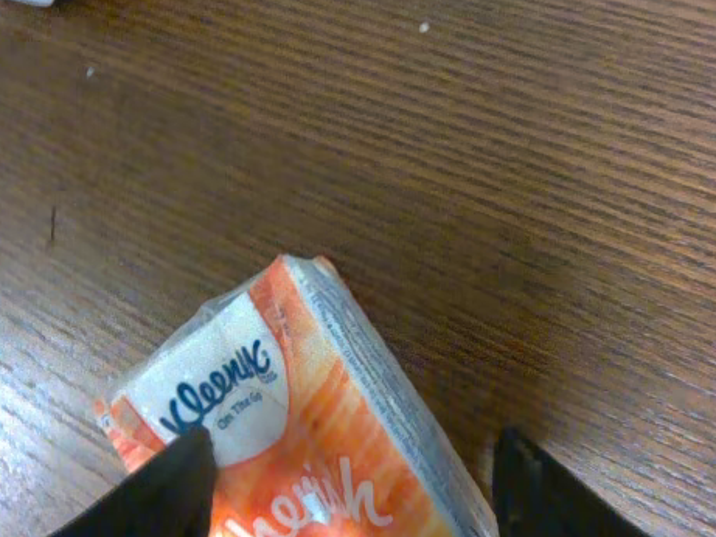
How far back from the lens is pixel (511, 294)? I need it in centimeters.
10.6 centimetres
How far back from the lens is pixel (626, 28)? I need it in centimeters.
10.1 centimetres
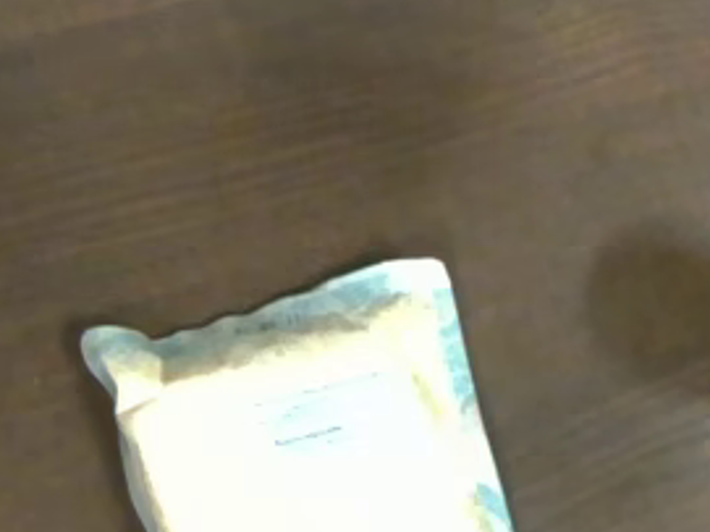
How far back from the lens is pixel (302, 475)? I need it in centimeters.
32.8 centimetres
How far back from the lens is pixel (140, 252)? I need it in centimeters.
35.9 centimetres
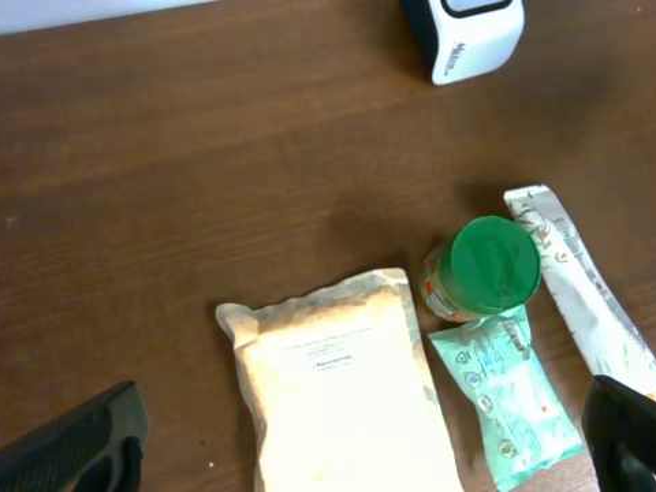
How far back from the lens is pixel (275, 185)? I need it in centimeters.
38.5 centimetres
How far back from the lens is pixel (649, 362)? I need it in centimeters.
31.5 centimetres
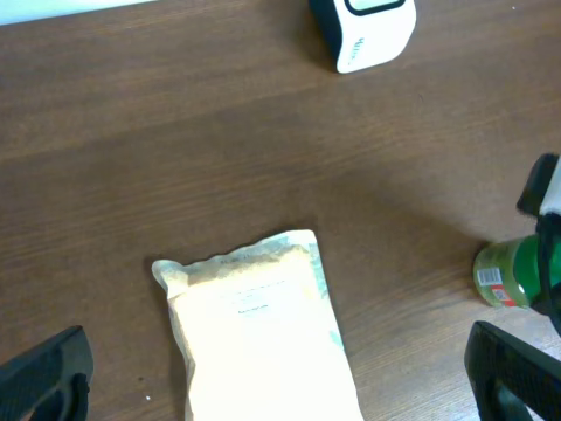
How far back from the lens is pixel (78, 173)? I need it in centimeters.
35.7 centimetres
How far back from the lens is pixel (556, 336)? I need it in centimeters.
38.6 centimetres
